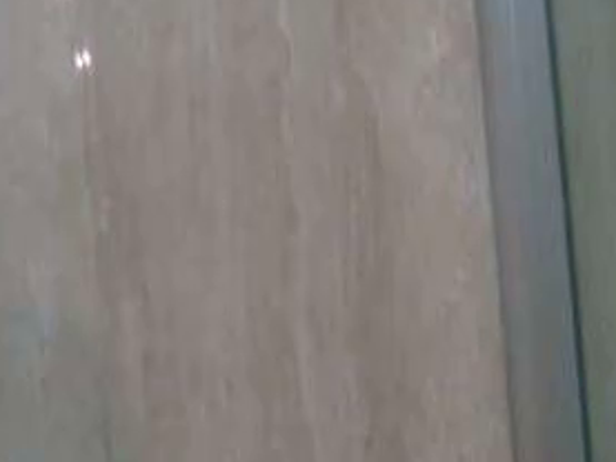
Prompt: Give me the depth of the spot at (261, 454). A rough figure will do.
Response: 43 cm

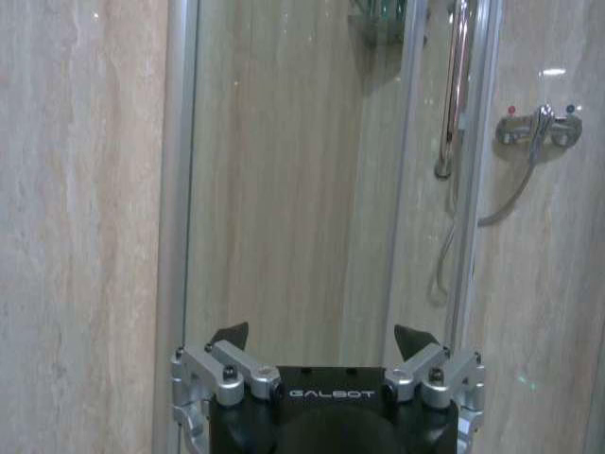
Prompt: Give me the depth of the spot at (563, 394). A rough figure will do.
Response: 88 cm

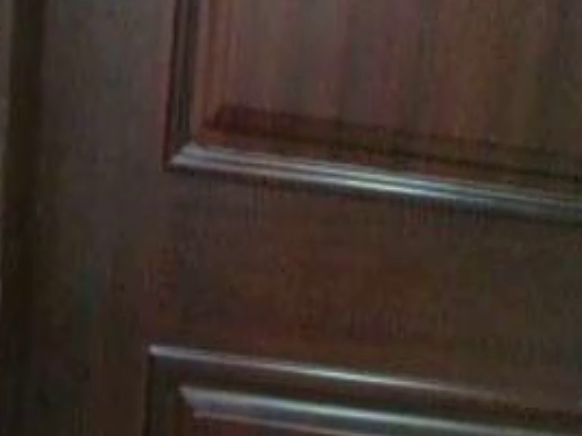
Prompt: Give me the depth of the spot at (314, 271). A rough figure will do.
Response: 62 cm

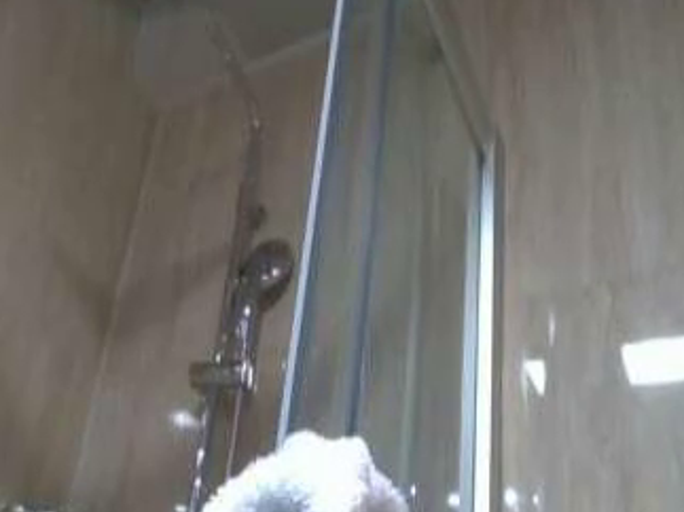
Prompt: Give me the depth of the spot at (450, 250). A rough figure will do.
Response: 97 cm

